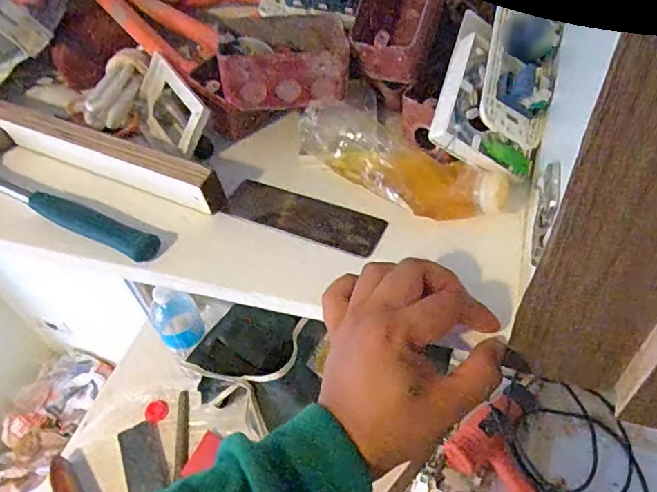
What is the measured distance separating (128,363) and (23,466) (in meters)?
0.90

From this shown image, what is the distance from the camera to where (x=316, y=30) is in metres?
0.45

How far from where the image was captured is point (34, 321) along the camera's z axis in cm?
156.0

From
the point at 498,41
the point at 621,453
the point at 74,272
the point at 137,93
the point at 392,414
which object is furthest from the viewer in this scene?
the point at 74,272

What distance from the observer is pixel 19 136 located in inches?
19.99

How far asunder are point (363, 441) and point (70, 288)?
1.57m

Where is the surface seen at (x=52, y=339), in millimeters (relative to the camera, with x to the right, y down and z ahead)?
(-874, 298, 1672)

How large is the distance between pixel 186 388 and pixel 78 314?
0.88 metres

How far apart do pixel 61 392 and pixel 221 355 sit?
1.06 m

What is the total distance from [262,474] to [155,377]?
0.79 m

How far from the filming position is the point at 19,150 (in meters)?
0.51

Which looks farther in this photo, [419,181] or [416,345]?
[419,181]

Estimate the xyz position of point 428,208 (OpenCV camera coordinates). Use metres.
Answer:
(0.077, -0.028, 0.395)

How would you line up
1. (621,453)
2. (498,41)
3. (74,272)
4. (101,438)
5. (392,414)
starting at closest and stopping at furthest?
(392,414) < (498,41) < (621,453) < (101,438) < (74,272)

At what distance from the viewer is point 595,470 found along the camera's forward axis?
2.723 ft

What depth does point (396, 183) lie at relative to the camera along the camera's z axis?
40.6 centimetres

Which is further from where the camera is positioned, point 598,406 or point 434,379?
point 598,406

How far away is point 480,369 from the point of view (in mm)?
300

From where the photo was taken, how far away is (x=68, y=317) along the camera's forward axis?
166.3 centimetres

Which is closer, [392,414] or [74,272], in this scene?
[392,414]

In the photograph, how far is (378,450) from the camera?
283 millimetres

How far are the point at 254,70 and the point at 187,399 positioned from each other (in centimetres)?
75.3

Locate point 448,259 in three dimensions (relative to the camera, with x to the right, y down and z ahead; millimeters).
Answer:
(88, 10, 377)
